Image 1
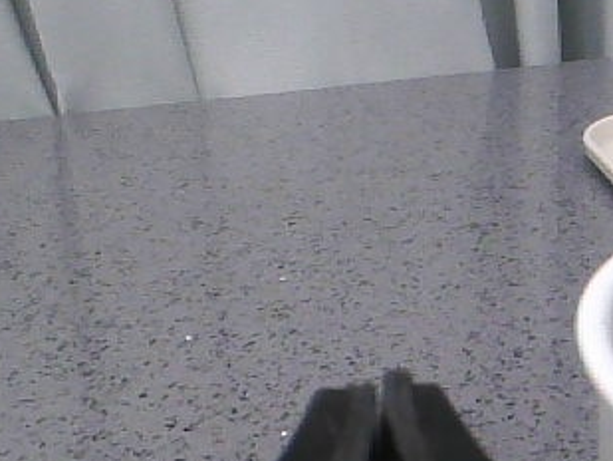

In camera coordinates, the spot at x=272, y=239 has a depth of 0.395 metres.
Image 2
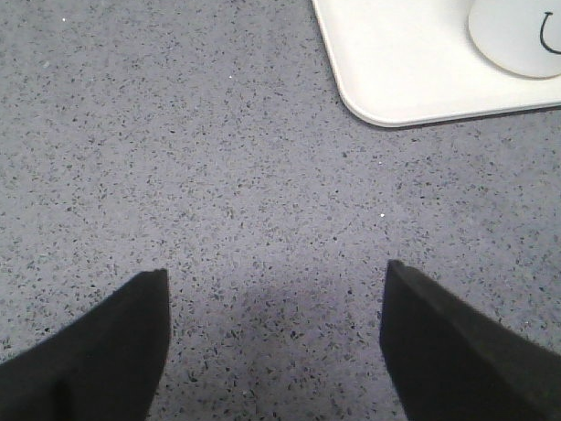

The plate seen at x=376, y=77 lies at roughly 0.322 metres from the camera.
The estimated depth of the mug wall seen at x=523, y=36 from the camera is 0.318 metres.
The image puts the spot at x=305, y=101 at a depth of 0.310 metres.
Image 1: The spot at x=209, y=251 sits 0.391 metres from the camera.
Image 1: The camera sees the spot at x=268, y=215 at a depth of 0.418 metres.
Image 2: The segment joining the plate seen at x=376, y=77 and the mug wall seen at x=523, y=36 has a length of 0.107 metres.
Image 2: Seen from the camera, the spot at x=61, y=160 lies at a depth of 0.279 metres.
